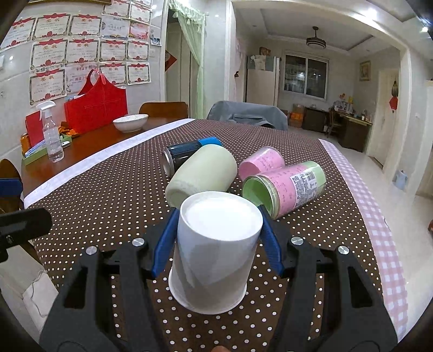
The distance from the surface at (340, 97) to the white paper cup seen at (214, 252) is five thousand three hundred ninety-three millimetres.
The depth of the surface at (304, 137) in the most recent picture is six hundred seventeen millimetres.
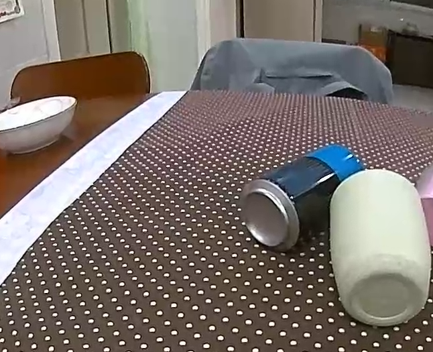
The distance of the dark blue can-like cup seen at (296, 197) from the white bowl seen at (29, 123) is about four hundred sixty millimetres.
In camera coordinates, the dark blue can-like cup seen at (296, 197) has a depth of three hundred fourteen millimetres.
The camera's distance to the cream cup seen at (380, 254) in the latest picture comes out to two hundred thirty-seven millimetres.
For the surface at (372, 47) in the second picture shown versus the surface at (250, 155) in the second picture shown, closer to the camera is the surface at (250, 155) in the second picture shown.
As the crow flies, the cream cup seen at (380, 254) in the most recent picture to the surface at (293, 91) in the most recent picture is eight hundred forty millimetres.
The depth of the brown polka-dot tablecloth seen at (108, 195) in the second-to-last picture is two hundred fifty-three millimetres.
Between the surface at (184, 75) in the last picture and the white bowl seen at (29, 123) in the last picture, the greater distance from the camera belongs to the surface at (184, 75) in the last picture.
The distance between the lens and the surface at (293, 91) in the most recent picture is one thousand twenty-nine millimetres.
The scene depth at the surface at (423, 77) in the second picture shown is four thousand two hundred thirty-eight millimetres.
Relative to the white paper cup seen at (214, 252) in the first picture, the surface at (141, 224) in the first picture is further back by one hundred twenty-one millimetres.
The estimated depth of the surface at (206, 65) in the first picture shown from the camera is two thousand one hundred twenty-seven millimetres.
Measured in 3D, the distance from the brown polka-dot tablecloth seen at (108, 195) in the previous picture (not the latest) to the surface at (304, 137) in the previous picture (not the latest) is six hundred eighty-seven millimetres.
